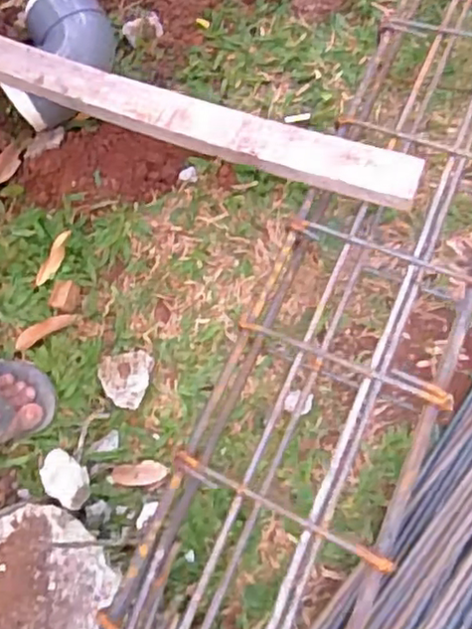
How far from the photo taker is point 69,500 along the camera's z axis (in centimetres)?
84.9

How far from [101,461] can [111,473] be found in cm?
2.0

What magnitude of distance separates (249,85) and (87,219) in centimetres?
33.3

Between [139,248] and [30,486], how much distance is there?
34.2 cm

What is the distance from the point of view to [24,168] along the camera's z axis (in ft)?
3.267

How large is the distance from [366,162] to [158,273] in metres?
0.355

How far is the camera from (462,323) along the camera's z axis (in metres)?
0.734

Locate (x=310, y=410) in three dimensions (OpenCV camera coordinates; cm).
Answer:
(9.5, 11.5, 90.0)

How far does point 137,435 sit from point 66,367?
139 millimetres

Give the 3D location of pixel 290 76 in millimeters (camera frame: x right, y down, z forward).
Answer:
(88, -382, 995)

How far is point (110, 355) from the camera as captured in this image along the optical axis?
3.107 ft

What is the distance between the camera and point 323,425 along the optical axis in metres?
0.899

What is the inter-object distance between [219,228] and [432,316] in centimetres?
31.9

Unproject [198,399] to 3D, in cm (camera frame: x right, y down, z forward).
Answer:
(-5.2, 10.6, 93.5)

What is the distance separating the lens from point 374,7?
39.35 inches

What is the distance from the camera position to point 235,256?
3.130 ft

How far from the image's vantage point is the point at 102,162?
0.989 metres

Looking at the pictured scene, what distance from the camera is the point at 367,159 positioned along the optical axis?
0.755m
